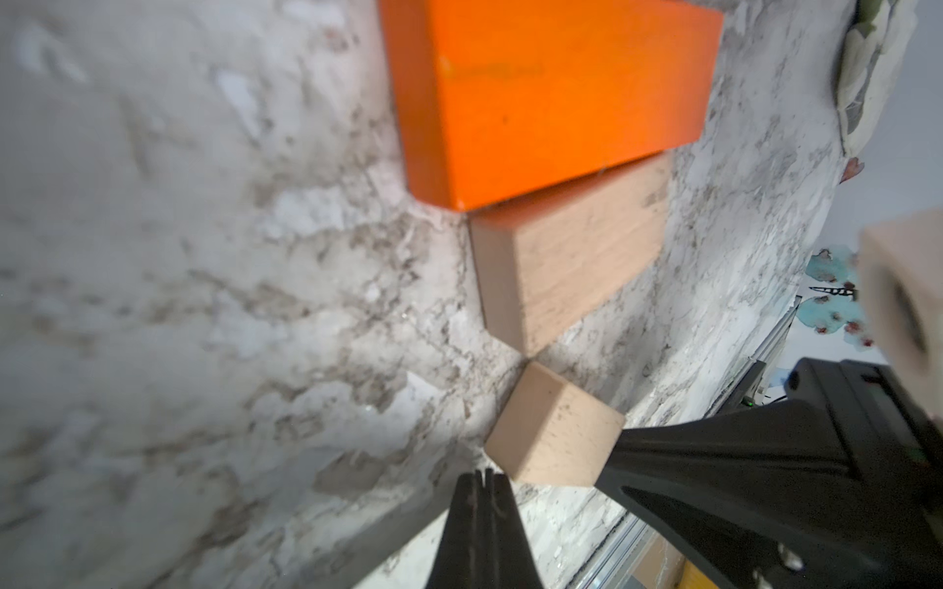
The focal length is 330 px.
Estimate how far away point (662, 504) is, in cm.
13.0
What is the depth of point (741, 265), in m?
0.231
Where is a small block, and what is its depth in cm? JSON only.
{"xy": [555, 434], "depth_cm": 9.4}
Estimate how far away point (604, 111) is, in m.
0.066
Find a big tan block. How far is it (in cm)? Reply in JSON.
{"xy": [561, 244], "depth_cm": 7.0}
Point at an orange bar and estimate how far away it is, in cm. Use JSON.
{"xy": [541, 91], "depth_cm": 5.4}
